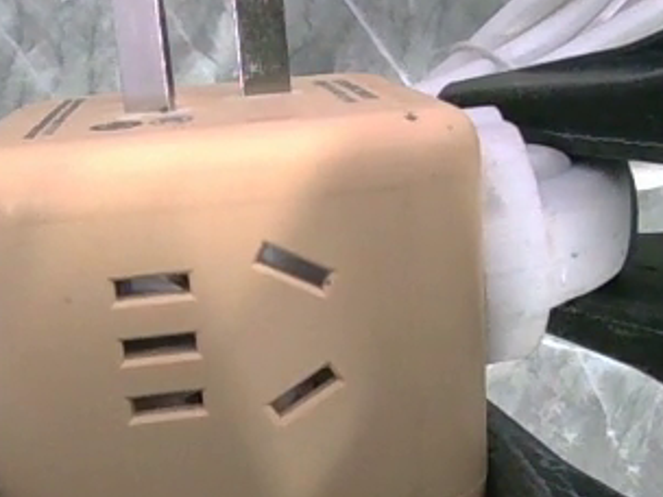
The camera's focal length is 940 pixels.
How far is the spot at <622, 177> from where the picture was taken in mm? Number only. 124
The spot at <16, 271> closer than 200 mm to the lens? (yes/no) Yes
Range to the spot at <236, 391> in mm? Number only. 99
Depth reading at the spot at <227, 441> in mm? Number only. 100
From where this photo was taken, how far away is the spot at <245, 88> in mm? Number only. 117
Camera distance of the spot at <467, 164> in mm? Number only. 97
the depth at the spot at <334, 205> in mm? Number only. 95
how far away is the spot at <227, 441> from the spot at <334, 205>
Give it in mm. Number only. 28
